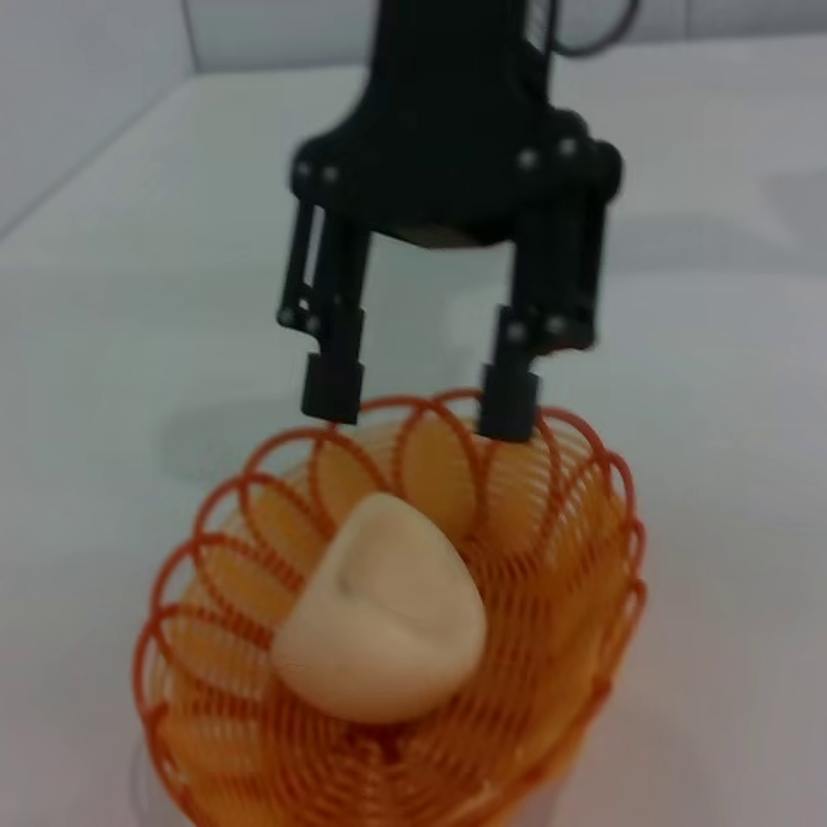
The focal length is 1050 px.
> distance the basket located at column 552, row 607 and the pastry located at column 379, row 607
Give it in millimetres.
68 millimetres
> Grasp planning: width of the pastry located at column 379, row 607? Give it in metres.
0.050 metres
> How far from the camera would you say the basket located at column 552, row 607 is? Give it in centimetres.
31.7 centimetres
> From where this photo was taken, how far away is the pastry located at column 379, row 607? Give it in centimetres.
27.8 centimetres
